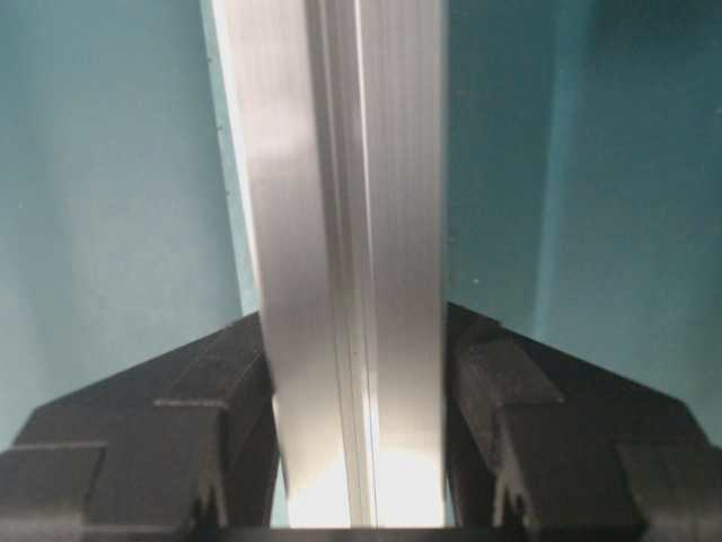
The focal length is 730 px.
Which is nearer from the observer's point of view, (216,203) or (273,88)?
(273,88)

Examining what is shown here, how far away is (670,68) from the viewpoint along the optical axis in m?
0.199

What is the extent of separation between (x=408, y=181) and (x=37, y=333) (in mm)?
181

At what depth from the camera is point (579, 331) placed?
241mm

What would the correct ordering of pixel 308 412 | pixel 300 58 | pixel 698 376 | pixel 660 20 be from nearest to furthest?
1. pixel 300 58
2. pixel 308 412
3. pixel 660 20
4. pixel 698 376

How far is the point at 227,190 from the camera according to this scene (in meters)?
0.220

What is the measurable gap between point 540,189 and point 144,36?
120mm

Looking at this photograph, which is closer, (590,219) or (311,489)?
(311,489)

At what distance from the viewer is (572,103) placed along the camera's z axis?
0.205m

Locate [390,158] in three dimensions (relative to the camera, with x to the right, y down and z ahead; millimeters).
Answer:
(5, -18, 106)

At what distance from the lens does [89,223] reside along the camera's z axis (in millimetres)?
226

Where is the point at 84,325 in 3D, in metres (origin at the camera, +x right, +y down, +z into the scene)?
(-0.090, 0.015, 0.243)

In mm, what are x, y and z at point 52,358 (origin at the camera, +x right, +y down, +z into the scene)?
(-103, 26, 248)

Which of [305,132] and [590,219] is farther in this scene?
[590,219]

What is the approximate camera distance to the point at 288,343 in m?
0.116

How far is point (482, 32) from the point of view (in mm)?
195

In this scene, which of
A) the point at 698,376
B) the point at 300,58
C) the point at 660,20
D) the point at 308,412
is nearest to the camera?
the point at 300,58

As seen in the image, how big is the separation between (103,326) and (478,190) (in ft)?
0.427

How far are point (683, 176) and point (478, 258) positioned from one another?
6.3 centimetres

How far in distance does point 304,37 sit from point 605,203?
14.7 cm

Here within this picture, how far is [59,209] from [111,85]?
4.4cm

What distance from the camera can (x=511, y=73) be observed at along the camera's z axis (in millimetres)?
201

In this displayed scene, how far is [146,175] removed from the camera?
21.8 cm
